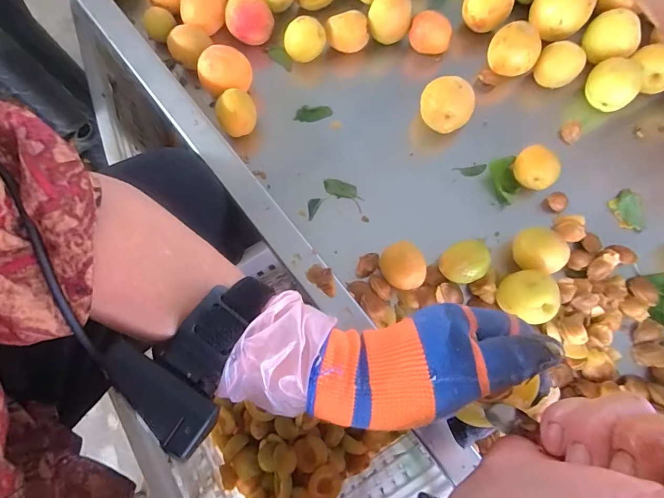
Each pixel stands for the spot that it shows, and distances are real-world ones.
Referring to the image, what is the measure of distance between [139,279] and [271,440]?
1.407 ft

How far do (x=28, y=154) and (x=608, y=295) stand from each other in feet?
1.398

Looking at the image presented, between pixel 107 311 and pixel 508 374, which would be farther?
pixel 107 311

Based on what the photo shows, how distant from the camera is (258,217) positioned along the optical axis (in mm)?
319

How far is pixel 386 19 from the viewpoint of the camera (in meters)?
0.389

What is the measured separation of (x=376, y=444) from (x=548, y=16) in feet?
1.954

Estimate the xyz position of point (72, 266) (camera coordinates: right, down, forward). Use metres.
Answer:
(-0.136, 0.009, 0.204)

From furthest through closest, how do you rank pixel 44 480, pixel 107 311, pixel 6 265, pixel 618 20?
pixel 618 20
pixel 44 480
pixel 107 311
pixel 6 265

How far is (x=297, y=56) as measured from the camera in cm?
40.4

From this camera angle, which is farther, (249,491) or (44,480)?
(249,491)

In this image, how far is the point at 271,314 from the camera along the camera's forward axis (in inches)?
8.28

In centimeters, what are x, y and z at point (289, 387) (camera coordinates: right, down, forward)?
(-2.3, 7.3, 20.7)

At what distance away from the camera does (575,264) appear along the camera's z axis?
346 mm

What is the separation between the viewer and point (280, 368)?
0.205 m

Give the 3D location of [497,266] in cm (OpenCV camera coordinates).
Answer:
(15.0, 1.6, 35.4)

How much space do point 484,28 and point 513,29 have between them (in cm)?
4.2

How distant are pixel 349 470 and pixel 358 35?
577mm

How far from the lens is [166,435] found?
0.199 meters

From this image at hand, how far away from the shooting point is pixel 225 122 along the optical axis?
365 mm

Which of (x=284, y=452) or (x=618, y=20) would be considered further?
(x=284, y=452)

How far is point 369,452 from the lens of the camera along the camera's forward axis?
603mm

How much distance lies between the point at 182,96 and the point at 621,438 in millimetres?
380

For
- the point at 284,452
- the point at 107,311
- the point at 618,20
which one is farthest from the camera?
the point at 284,452
